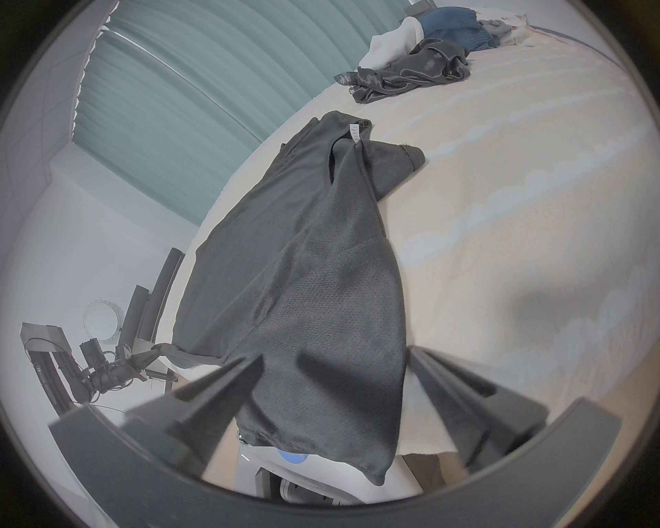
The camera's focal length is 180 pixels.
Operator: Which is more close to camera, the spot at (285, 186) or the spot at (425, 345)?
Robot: The spot at (425, 345).
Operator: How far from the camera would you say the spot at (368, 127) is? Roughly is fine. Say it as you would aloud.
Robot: Two hundred four millimetres.
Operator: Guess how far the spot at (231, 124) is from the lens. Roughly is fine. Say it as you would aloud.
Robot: One thousand two hundred eight millimetres.
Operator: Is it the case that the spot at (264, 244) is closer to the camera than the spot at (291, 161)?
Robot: Yes.
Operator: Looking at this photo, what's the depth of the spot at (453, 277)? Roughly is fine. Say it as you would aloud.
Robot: Seventy-nine millimetres.
